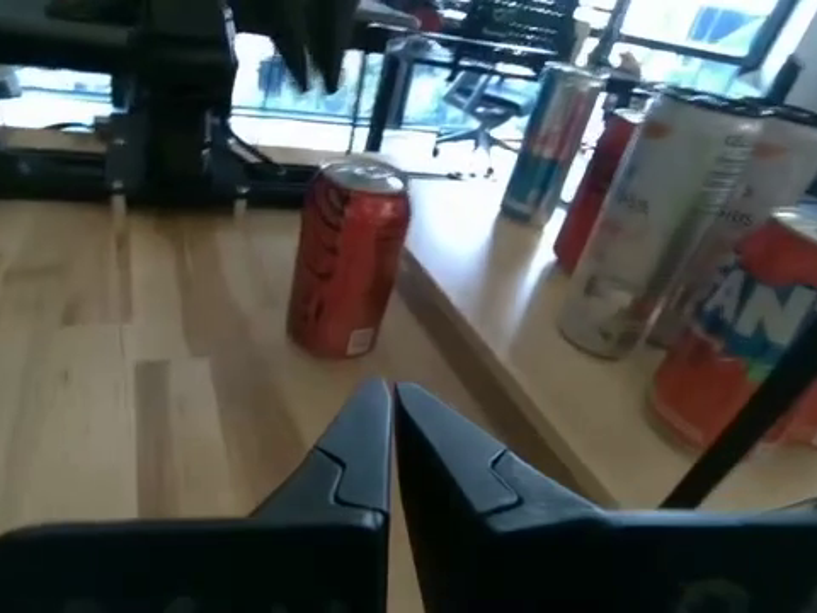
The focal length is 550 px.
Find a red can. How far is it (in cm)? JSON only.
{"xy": [358, 211], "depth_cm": 31.2}
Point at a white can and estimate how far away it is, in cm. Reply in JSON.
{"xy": [800, 137], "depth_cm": 29.2}
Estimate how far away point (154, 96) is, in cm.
46.4
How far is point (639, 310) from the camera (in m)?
0.329
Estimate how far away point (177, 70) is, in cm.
44.1
